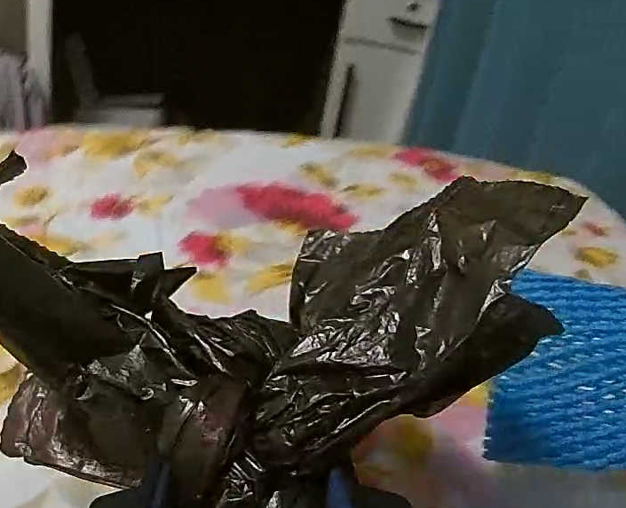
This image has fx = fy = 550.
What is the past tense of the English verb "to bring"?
The past tense of "to bring" is "brought".
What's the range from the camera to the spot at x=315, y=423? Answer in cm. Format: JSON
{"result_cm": 10.8}
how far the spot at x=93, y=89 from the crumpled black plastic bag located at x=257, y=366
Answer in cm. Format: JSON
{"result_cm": 146.0}
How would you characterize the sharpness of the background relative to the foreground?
The background is blurrier
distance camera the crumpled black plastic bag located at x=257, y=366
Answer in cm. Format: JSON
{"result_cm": 12.0}
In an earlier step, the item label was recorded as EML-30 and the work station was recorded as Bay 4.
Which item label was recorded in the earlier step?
EML-30
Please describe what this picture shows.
A crumpled black plastic bag is in front of the camera above a table with a floral covering, with a blue textured item at the right and furniture and a blue curtain-like surface in the background.
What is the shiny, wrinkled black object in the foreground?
A crumpled plastic bag
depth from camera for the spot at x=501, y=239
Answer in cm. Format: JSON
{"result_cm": 11.5}
